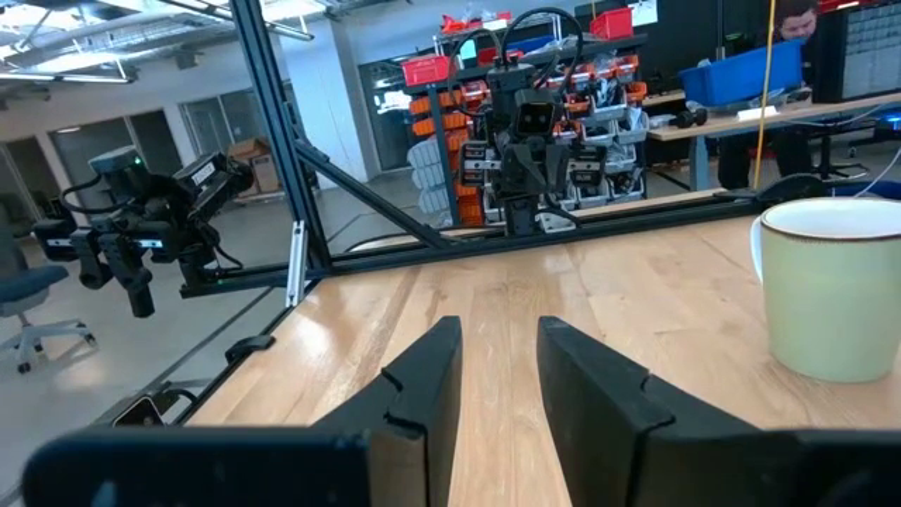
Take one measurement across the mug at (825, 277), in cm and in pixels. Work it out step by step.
Real size: about 13.6 cm
Edges: (825, 199), (825, 379)
Size in the image = 379 - 199 = 180 px
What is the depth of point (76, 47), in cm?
425.5
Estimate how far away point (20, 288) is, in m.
2.481
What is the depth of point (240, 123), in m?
4.791
